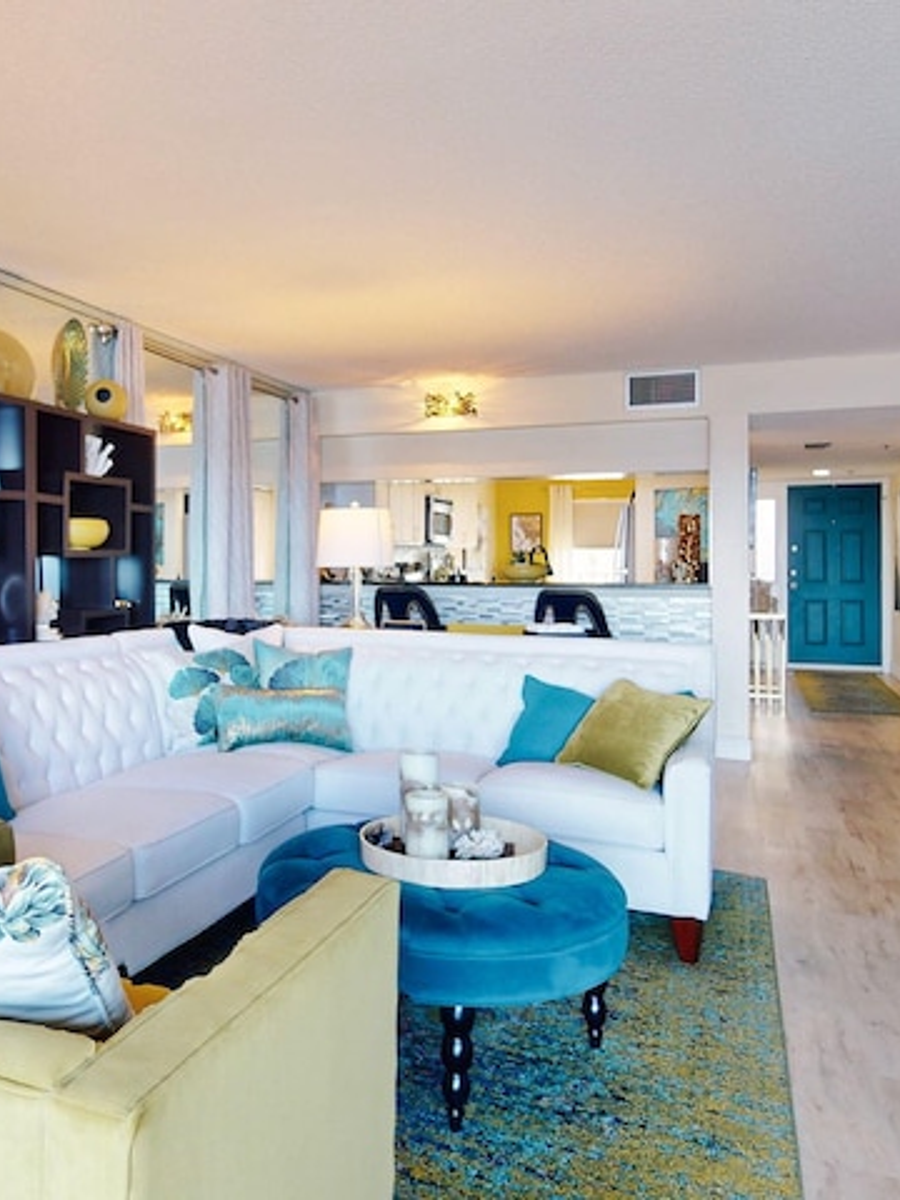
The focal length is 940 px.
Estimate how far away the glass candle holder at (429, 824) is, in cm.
229.1
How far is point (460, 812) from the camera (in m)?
2.447
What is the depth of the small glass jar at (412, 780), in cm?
240.6
